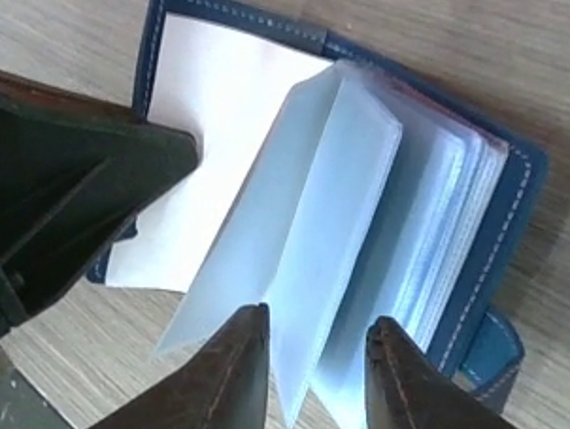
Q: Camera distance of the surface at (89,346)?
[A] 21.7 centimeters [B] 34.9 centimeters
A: [B]
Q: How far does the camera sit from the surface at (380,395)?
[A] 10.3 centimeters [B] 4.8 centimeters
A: [A]
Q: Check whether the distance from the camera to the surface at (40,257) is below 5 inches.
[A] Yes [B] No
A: [B]
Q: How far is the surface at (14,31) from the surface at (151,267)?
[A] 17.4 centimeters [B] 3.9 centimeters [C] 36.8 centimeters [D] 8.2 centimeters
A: [A]
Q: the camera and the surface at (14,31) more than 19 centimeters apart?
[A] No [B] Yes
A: [B]
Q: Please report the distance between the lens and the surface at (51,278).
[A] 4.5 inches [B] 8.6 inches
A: [B]
